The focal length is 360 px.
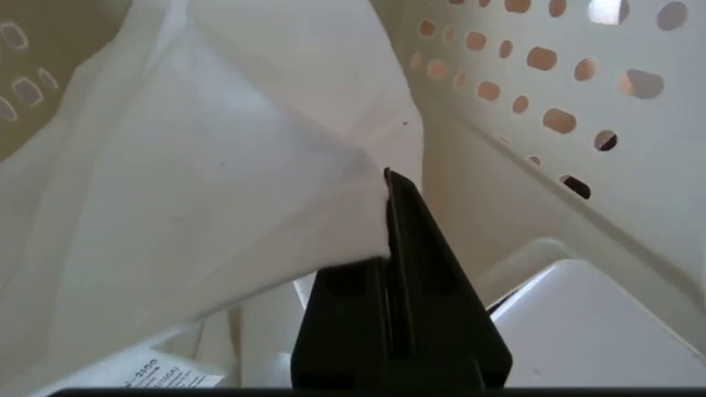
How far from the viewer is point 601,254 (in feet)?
0.689

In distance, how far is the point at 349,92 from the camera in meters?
0.191

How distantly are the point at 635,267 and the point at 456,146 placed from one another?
141 millimetres

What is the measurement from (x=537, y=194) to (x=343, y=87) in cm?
15.1

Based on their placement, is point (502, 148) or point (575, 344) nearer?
point (575, 344)

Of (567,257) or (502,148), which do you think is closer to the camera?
(567,257)

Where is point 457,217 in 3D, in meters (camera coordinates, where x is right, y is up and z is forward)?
(0.077, -0.014, 0.261)

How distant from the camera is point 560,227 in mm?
229

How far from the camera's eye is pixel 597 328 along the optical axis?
0.703ft

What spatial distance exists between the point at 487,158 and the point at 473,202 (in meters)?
0.037

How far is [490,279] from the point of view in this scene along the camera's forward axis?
0.236 meters

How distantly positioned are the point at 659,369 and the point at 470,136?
0.185 meters

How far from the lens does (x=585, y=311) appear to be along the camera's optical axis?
0.217m

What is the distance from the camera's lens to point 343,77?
0.194 m

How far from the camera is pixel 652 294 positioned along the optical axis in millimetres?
190

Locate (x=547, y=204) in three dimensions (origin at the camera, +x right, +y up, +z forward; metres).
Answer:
(0.130, -0.004, 0.237)

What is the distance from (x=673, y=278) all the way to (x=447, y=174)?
145 mm

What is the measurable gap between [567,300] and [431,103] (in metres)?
0.188

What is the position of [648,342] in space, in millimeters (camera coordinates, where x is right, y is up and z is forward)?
(167, -80, 199)

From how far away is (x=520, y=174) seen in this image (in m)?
0.252
